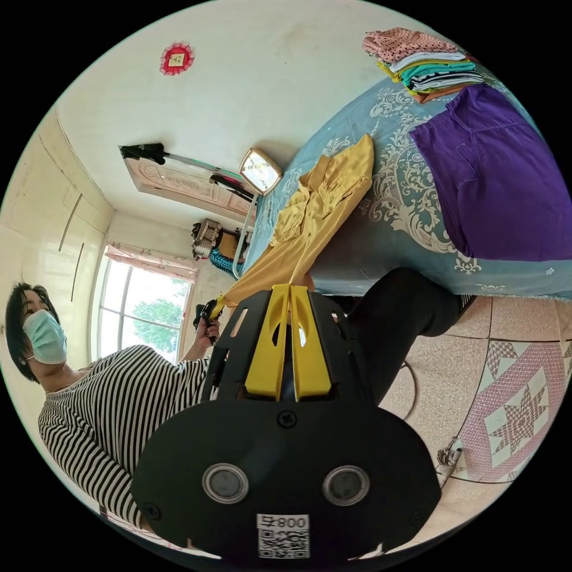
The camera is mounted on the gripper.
Operator: Is the spot at pixel (211, 182) out past 4 m from the camera? (yes/no)
Robot: No
Operator: Is the spot at pixel (163, 198) out past 1 m from the camera? (yes/no)
Robot: Yes
Operator: Is the spot at pixel (286, 170) out past 3 m from the camera? (yes/no)
Robot: No
Operator: Is the spot at pixel (185, 183) out past 4.8 m from the camera? (yes/no)
Robot: No
Operator: Is the spot at pixel (429, 282) out past 0.2 m from the camera? (yes/no)
Robot: Yes
Operator: Is the spot at pixel (206, 271) out past 8 m from the camera? (yes/no)
Robot: No
